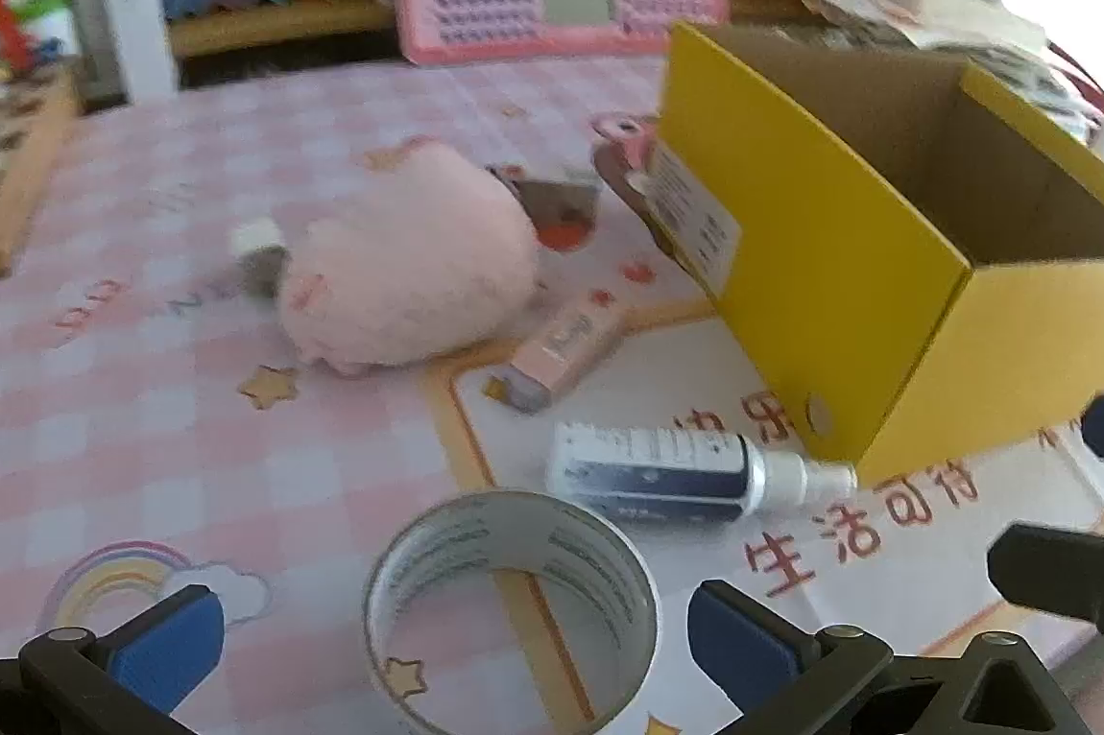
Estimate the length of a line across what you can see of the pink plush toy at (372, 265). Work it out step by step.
True size ≈ 11.0 cm
Edges: (275, 298), (527, 214)
Size in pixels = √((527 − 275)² + (298 − 214)²) = 266 px
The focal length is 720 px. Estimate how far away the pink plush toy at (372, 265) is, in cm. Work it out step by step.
Depth = focal length × true size / size in pixels = 720 × 11.0 / 266 = 29.8 cm
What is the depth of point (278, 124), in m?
0.482
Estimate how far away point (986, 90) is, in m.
0.337
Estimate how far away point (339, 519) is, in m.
0.261
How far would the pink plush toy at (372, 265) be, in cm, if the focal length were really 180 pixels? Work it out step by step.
Depth = focal length × true size / size in pixels = 180 × 11.0 / 266 = 7.4 cm
